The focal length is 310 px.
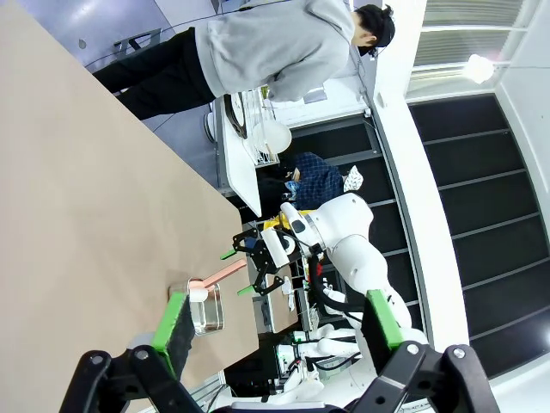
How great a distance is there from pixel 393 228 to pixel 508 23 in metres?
3.886

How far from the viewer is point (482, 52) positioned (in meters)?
3.854

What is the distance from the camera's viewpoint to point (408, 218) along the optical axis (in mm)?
4571

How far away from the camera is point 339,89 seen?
5.645m

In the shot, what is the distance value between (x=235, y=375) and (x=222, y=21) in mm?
2144

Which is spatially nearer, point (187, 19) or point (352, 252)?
point (352, 252)

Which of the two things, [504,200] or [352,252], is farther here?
[504,200]

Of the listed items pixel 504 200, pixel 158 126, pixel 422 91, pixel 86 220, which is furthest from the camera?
pixel 422 91

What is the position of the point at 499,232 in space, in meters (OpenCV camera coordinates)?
(3.540, 0.336, 4.008)

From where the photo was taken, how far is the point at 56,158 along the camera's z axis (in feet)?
1.232

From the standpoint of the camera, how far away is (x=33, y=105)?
329 mm

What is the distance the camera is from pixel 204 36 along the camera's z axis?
3.348 ft

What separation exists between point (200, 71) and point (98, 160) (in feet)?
2.400

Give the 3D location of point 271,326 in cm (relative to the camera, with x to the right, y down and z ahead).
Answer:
(-1.5, 77.9, 202.2)

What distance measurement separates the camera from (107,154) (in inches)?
20.14

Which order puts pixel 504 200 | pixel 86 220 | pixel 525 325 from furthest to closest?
pixel 504 200
pixel 525 325
pixel 86 220

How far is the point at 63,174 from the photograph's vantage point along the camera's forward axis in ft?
1.270

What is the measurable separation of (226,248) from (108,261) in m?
0.621

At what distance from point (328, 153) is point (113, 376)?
225.94 inches

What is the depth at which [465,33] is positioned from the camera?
3545mm

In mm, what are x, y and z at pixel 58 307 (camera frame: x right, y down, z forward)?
(-283, 126, 328)

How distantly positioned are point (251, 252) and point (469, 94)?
589.9cm

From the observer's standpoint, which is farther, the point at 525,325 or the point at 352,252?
the point at 525,325
